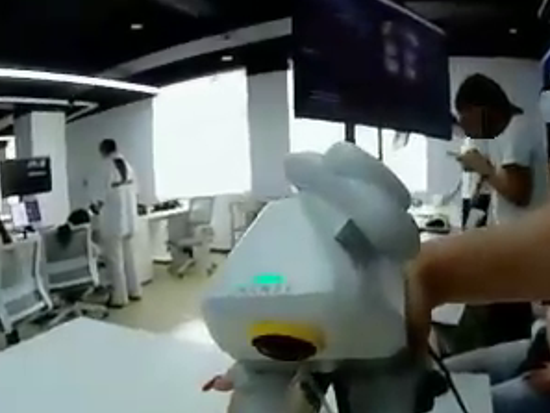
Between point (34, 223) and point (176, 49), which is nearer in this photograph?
point (34, 223)

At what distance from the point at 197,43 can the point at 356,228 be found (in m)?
4.829

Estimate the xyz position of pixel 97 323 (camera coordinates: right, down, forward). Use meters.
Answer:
(-0.559, 0.346, 1.094)

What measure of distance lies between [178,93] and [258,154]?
1658mm

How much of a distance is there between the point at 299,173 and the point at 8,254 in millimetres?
2709

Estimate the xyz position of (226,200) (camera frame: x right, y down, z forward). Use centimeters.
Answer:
(-64.2, -8.0, 522.8)

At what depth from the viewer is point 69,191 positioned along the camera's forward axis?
6.427m

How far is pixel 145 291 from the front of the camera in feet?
13.079

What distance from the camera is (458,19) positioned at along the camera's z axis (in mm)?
3366

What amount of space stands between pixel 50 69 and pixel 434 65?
14.516 feet

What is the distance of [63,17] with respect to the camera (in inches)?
123.36

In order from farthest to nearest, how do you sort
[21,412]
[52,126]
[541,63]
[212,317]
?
1. [52,126]
2. [541,63]
3. [21,412]
4. [212,317]

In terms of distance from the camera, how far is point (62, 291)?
9.457 feet

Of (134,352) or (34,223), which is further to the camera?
(34,223)

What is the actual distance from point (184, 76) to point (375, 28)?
5142 millimetres

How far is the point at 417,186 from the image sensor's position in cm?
432.1

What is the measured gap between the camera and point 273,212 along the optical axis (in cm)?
14.9

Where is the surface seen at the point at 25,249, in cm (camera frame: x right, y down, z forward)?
(-173.0, 23.6, 230.5)

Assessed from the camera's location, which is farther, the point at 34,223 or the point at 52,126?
the point at 52,126

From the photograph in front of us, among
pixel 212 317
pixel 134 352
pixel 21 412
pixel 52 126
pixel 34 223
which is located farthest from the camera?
pixel 52 126

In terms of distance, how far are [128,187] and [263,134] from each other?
2.149m

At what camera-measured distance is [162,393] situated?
69.6 cm

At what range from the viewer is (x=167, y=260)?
479.9 cm
